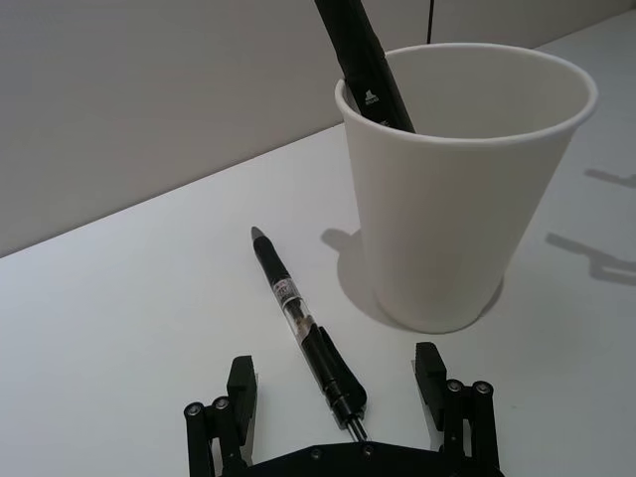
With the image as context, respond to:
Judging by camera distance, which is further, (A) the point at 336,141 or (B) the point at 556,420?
(A) the point at 336,141

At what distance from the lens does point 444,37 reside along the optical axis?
39.1cm

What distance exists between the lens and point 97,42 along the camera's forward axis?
9.24 inches

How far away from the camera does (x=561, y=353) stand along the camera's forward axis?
7.17 inches

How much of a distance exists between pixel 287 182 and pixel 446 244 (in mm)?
184

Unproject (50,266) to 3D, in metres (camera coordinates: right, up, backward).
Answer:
(-0.176, -0.022, -0.253)

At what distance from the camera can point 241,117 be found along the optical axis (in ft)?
1.033

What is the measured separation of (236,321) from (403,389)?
0.093 meters

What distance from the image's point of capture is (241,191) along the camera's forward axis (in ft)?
0.987

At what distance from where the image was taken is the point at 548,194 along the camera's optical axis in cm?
27.1

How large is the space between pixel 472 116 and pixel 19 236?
29.5 cm

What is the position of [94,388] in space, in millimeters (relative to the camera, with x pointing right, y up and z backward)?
(-109, -76, -188)

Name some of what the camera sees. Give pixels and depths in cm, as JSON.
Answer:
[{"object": "pen", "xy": [303, 329], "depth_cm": 19.0}, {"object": "cup", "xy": [467, 190], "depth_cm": 12.2}]

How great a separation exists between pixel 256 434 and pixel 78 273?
16.1 centimetres

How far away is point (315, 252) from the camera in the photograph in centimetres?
24.7

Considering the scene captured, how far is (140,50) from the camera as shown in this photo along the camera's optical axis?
25.0 cm

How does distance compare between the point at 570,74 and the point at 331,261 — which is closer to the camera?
the point at 570,74

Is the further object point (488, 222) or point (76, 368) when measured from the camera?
point (76, 368)
